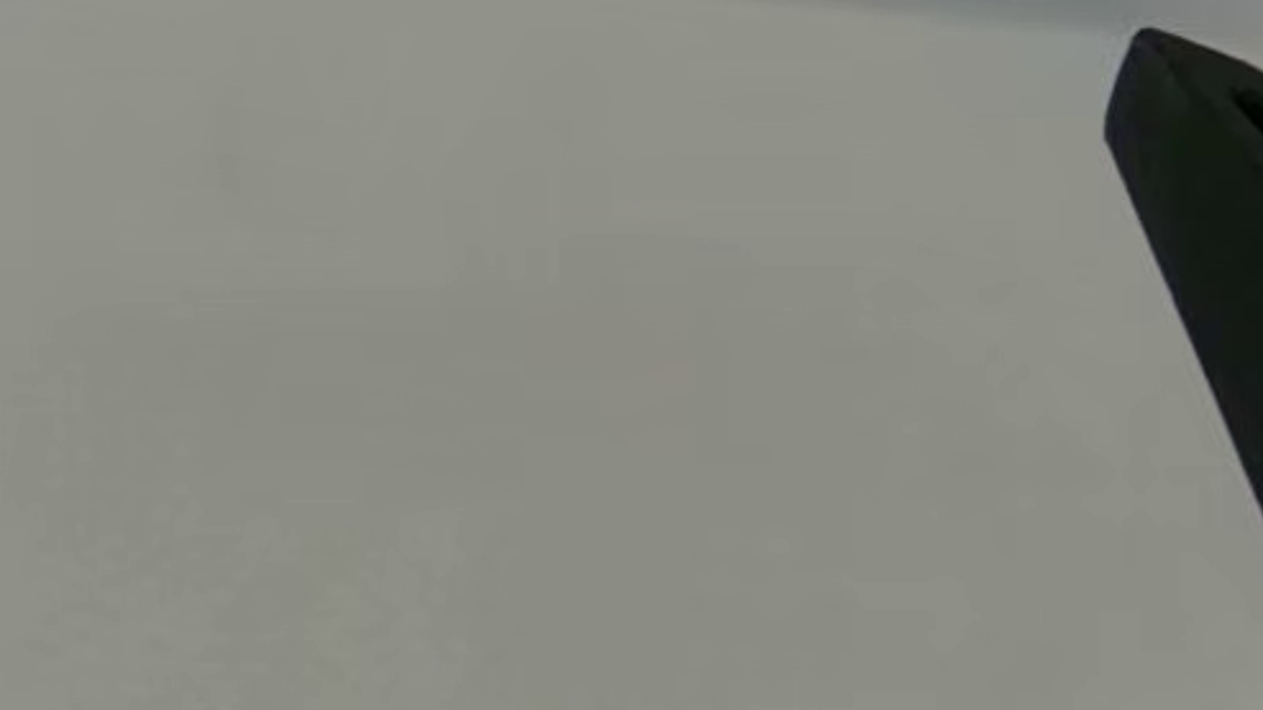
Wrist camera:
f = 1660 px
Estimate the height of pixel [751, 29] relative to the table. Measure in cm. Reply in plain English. Measured up from the table, pixel [751, 29] is at 0.0 cm.
